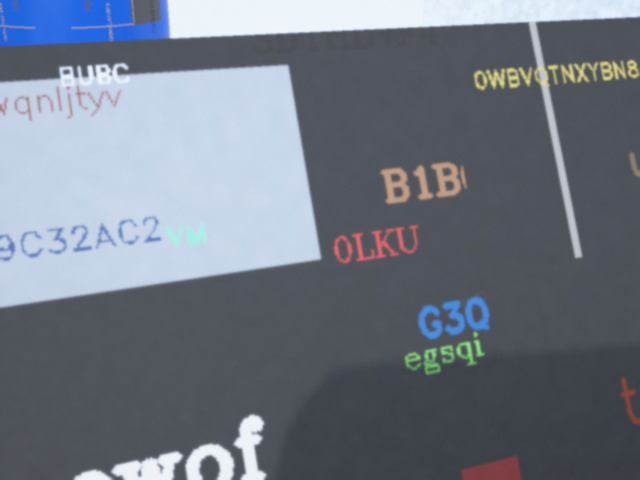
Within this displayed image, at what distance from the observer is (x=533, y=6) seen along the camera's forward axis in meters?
4.262

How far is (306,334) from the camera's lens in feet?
0.307

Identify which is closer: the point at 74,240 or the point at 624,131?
the point at 74,240

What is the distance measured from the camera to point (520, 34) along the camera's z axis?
10.9cm

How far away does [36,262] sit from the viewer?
85 mm

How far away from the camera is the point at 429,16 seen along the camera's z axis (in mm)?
5162

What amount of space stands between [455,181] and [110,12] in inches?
9.18

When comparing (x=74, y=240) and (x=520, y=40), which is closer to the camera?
(x=74, y=240)

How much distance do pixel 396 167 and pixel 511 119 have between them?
0.064ft

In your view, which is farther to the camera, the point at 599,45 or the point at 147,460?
the point at 599,45

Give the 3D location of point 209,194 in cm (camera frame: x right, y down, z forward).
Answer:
(-1.3, -0.6, 9.2)

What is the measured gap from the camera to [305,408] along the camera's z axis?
9.2cm

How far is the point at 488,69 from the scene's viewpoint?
0.351 ft

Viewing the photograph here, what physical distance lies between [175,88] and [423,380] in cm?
4.8

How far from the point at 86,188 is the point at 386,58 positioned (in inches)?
1.69

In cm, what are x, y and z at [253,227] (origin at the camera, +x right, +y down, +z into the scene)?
(-0.8, -0.2, 9.3)

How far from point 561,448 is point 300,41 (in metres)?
0.065

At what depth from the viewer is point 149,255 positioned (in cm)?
8.9

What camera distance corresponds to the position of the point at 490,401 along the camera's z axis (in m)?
0.100

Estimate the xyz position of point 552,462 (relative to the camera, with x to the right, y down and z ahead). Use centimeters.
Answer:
(3.1, 3.0, 10.2)

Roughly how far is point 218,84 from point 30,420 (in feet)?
0.148
